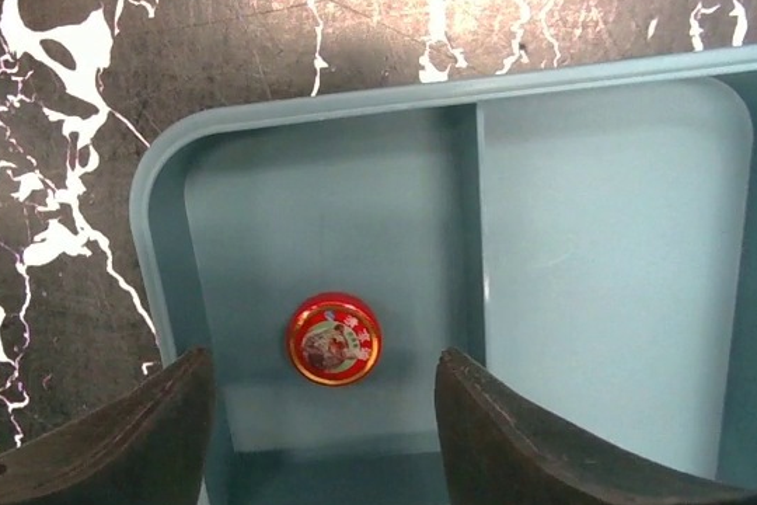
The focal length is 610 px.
the teal divided tray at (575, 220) left or right of hand:
right
